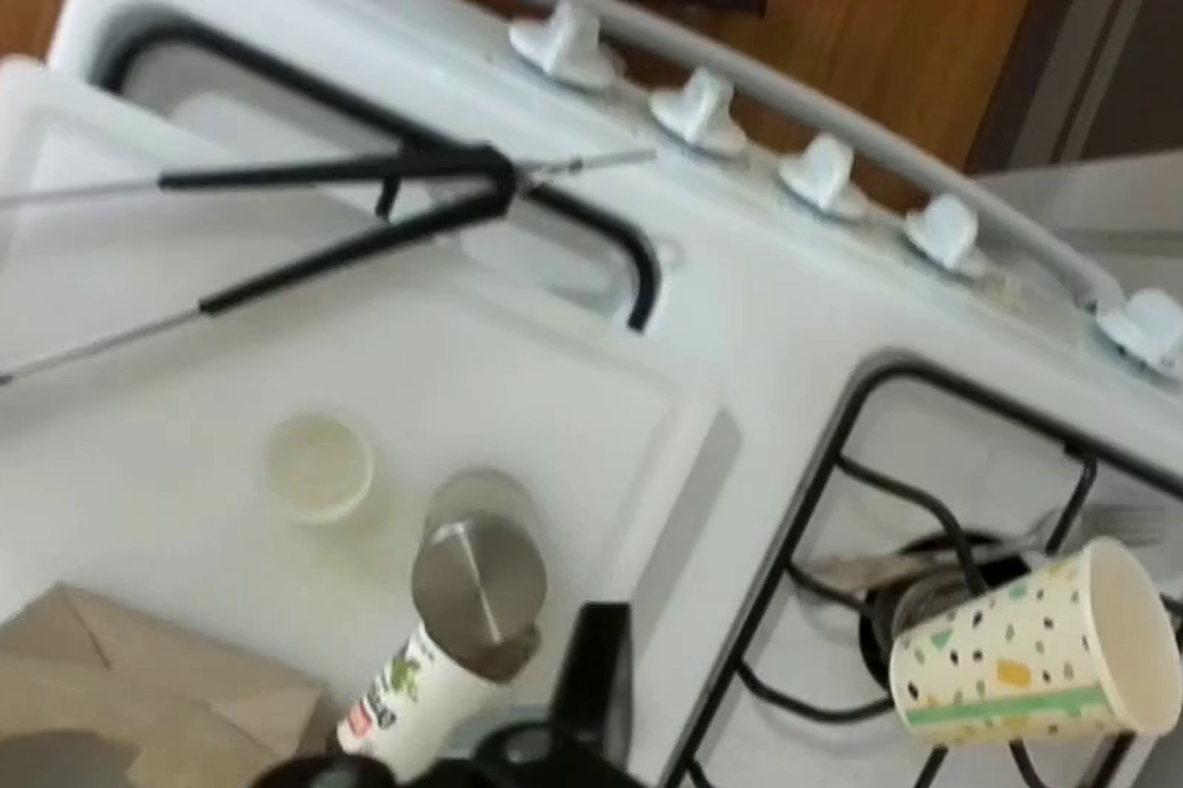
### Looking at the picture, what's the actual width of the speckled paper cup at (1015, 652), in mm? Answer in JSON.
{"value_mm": 74}

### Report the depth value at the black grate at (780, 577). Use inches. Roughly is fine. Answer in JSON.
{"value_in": 21}

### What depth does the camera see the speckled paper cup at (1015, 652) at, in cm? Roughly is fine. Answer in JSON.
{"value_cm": 46}

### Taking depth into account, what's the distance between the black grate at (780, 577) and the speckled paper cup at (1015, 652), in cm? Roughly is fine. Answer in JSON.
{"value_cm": 12}

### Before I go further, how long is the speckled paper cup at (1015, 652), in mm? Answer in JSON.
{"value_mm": 128}

